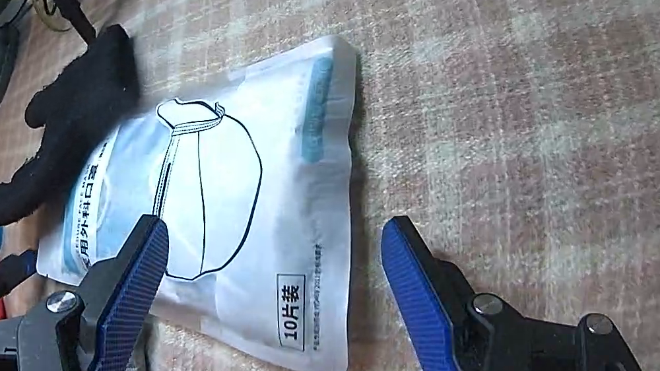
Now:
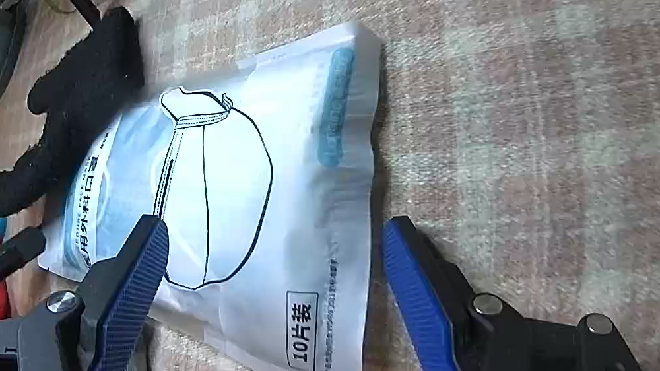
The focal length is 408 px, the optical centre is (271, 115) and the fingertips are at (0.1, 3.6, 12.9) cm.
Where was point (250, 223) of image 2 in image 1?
[242, 216]
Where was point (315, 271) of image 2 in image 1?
[302, 255]
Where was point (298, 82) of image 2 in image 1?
[283, 90]
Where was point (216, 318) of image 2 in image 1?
[212, 305]
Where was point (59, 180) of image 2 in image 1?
[58, 188]
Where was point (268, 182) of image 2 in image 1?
[257, 179]
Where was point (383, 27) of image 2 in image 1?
[358, 39]
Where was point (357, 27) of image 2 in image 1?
[335, 40]
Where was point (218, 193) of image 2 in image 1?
[213, 191]
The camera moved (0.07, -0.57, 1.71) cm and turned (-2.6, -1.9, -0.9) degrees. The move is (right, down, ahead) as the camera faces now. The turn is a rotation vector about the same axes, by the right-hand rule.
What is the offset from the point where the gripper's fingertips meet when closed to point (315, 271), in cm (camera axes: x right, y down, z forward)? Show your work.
In image 1: (302, 255)
Lens distortion: too large to triangulate
Depth by eye ≈ 11.4 cm
Right of the camera ≈ 1.3 cm
Down from the camera ≈ 4.6 cm
From the fingertips = (right, down, depth) - fingertips = (1.3, 4.6, 11.4) - (0.1, 3.6, 12.9) = (1.2, 1.0, -1.5) cm
Would closing now pinch that exact spot? yes
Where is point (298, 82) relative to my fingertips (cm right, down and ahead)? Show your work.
In image 1: (283, 90)
Lens distortion: too large to triangulate
Depth by eye ≈ 13.6 cm
Right of the camera = (x - centre x) * depth / focal length = (298 - 271) * 13.6 / 408 = 0.9 cm
Down from the camera = (y - centre y) * depth / focal length = (82 - 115) * 13.6 / 408 = -1.1 cm
From the fingertips = (right, down, depth) - fingertips = (0.9, -1.1, 13.6) - (0.1, 3.6, 12.9) = (0.8, -4.7, 0.7) cm
Would closing now pinch that exact spot? no
